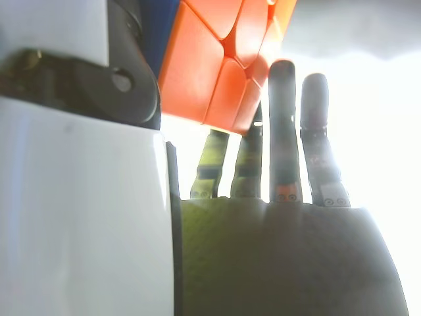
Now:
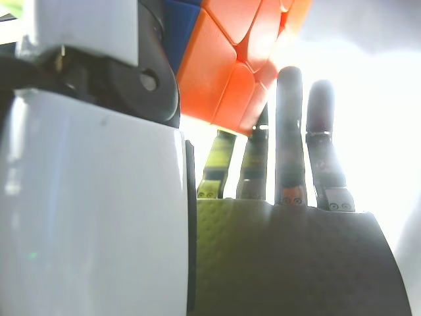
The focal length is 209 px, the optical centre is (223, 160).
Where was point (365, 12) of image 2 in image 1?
[366, 15]
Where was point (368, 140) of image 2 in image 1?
[390, 140]
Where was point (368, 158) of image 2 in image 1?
[394, 158]
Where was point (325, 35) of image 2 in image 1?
[329, 44]
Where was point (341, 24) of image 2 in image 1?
[343, 31]
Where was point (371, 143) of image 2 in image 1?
[394, 142]
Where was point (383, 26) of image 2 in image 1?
[386, 26]
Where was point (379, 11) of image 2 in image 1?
[380, 12]
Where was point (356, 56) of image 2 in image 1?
[363, 59]
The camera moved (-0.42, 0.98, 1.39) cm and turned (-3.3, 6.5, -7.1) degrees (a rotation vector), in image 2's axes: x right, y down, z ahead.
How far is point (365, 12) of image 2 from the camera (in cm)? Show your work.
Match in image 1: (366, 15)
Lens distortion: too large to triangulate
Depth: about 26.6 cm
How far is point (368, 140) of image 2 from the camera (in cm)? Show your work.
Match in image 1: (390, 140)
Lens distortion: too large to triangulate
Depth: about 28.7 cm
